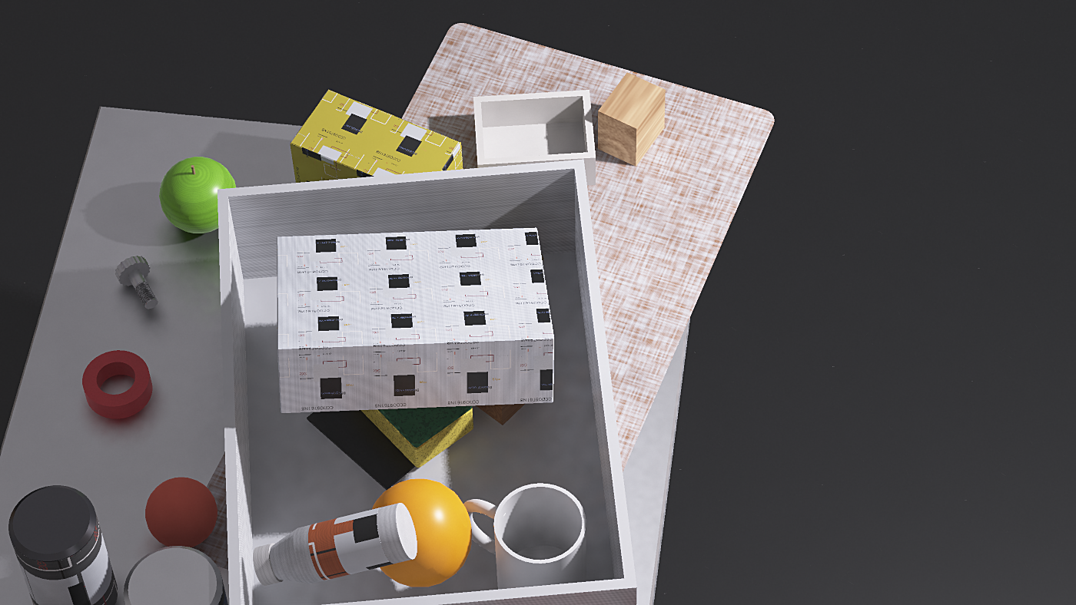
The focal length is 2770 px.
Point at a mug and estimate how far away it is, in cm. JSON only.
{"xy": [535, 537], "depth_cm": 218.2}
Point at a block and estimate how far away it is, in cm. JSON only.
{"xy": [631, 119], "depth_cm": 237.7}
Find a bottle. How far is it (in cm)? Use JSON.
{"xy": [339, 547], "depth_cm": 204.9}
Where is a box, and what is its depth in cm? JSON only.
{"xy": [413, 320], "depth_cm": 212.0}
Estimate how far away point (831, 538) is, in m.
3.008
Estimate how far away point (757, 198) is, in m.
3.271
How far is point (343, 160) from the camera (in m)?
2.325
